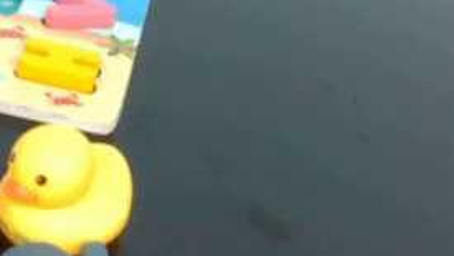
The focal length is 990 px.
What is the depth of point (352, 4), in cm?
51.6
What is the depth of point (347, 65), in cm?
46.4
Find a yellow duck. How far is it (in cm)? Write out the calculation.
Pixel: (61, 189)
Edges: (3, 175), (131, 207)
Apparent size = √((131 − 3)² + (207 − 175)²) = 132 px
Physical size ≈ 4.4 cm
Distance from the camera = focal length × physical size / apparent size = 990 × 4.4 / 132 = 33.0 cm
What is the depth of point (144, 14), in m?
0.447
